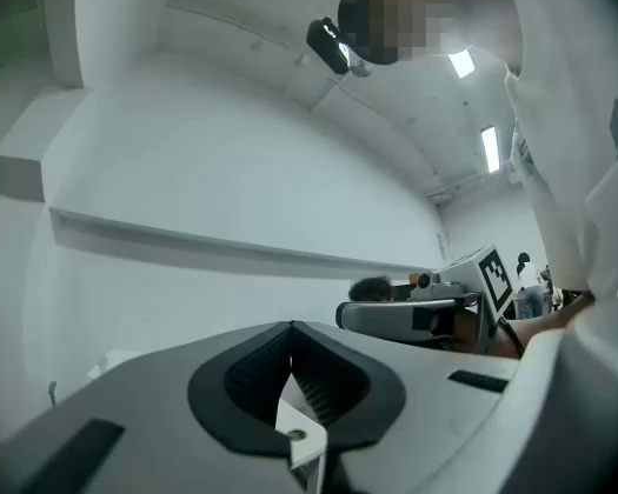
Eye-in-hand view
**Question:** Estimate the real-world distance between the spot at pixel column 409, row 173 and the spot at pixel column 313, row 285. (Unit: m)
**Answer:** 2.63 m

**Question:** How far does the camera sit from the spot at pixel column 409, row 173? (Unit: m)
**Answer:** 2.68 m

**Question:** What's the depth of the spot at pixel column 419, row 244 in this frame? (Unit: m)
**Answer:** 2.34 m

**Question:** I'm checking: the spot at pixel column 350, row 111 further than 1 m from the camera? Reply YES or NO.
**Answer:** YES

**Question:** Straight-line distance, the spot at pixel column 219, row 102 to the spot at pixel column 350, row 111? (Unit: m)
**Answer:** 1.42 m

